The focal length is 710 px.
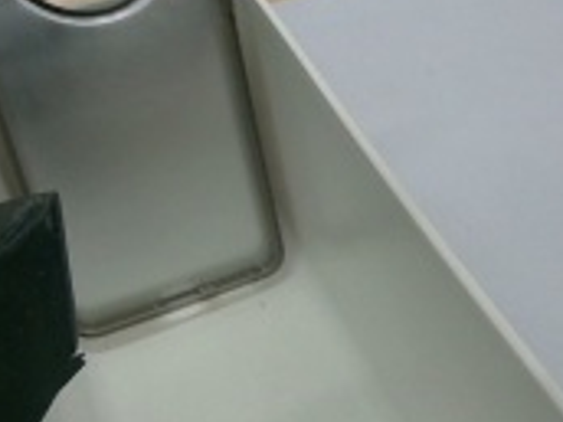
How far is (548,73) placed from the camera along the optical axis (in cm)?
34.3

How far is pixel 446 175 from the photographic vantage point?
0.30 meters

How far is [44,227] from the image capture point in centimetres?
8.9

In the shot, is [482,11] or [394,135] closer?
[394,135]

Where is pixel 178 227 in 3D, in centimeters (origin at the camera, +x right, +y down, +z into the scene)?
(-3.5, 0.5, 25.3)

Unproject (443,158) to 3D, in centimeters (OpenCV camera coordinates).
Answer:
(7.2, -2.3, 30.7)

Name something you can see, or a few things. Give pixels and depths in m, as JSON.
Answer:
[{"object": "grey phone case", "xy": [99, 53], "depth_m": 0.226}]

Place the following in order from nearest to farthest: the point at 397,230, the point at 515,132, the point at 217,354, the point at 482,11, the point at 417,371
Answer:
the point at 397,230 < the point at 417,371 < the point at 217,354 < the point at 515,132 < the point at 482,11

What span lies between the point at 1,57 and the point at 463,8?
0.26 metres

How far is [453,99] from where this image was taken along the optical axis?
0.33 metres

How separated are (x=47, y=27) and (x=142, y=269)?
8.7 cm

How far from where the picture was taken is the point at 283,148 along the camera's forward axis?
0.25 metres

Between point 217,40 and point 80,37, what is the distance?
1.70 inches

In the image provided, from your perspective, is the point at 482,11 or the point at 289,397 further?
the point at 482,11

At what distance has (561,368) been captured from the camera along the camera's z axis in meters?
0.24

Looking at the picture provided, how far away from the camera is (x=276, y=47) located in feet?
0.74

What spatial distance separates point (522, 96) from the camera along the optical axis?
1.091 ft

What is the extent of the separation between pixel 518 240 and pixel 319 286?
83mm
